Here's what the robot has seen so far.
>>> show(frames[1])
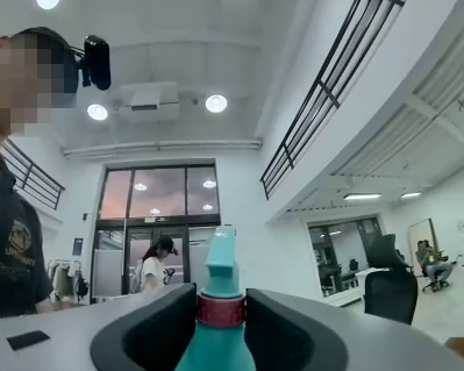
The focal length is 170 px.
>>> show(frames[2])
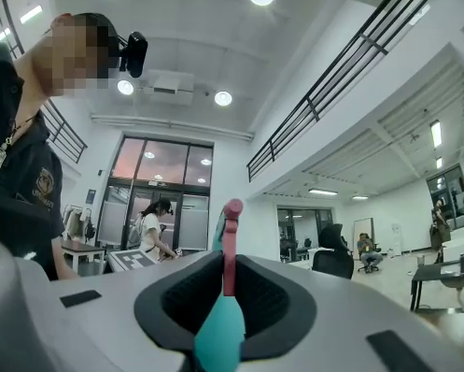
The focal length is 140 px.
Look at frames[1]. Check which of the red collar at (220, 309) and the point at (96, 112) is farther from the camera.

point at (96, 112)

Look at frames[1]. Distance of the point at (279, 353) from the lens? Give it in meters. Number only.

0.06

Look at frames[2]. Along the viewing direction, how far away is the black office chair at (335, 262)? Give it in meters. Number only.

0.73

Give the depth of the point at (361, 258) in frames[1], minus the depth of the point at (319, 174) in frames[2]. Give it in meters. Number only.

1.43

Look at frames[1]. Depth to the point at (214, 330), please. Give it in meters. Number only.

0.09

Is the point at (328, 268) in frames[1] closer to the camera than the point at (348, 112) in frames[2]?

No

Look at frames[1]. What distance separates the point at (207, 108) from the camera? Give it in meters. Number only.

4.00

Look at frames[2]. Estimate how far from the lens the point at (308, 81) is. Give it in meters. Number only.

2.24

